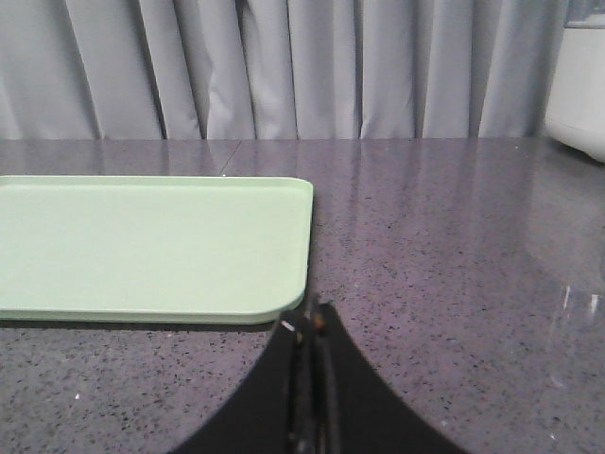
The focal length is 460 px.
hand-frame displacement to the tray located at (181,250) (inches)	4 to the left, 3 down, 10 forward
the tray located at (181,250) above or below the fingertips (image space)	above
